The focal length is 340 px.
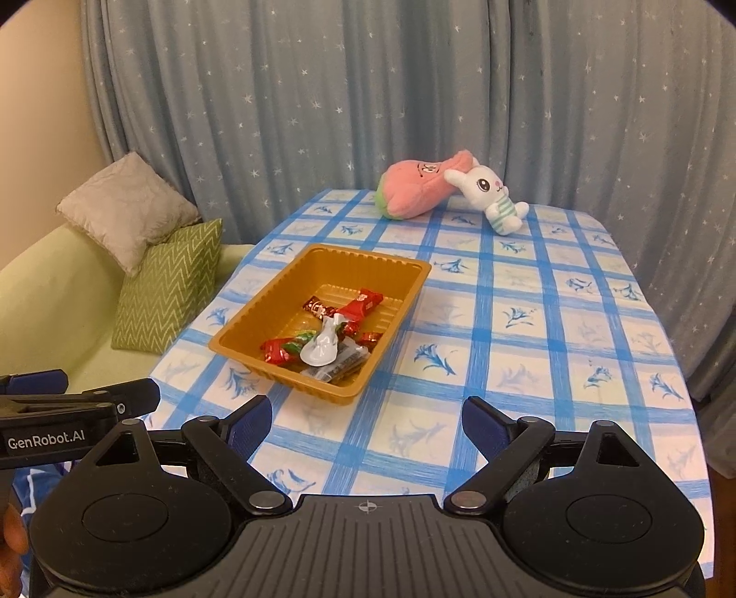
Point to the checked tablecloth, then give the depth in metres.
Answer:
[529, 294], 0.536 metres

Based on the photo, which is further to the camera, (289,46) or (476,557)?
(289,46)

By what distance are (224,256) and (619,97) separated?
1359mm

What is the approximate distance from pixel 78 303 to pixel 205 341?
34.05 inches

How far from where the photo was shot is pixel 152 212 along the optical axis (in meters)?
1.018

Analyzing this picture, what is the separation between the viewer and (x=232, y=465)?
0.220ft

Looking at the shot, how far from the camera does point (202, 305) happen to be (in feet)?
3.478

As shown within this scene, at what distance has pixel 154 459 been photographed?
2.48 inches

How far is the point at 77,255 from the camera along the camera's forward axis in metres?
0.867

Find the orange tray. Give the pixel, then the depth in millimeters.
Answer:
(262, 297), 479 millimeters

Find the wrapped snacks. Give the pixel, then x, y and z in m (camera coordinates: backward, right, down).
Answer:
[300, 342], at (-0.450, -0.088, 0.032)

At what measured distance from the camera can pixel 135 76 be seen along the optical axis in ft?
2.784

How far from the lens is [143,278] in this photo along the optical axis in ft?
3.127

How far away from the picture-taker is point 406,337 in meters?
0.486

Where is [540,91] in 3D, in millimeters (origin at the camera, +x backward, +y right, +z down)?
(-645, 439, -574)

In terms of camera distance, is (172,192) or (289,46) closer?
(289,46)

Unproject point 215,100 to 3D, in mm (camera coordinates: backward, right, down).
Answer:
(-933, -528, -758)

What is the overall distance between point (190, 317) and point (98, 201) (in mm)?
573

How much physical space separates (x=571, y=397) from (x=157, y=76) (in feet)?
5.248

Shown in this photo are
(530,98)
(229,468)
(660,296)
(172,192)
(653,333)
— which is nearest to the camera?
(229,468)
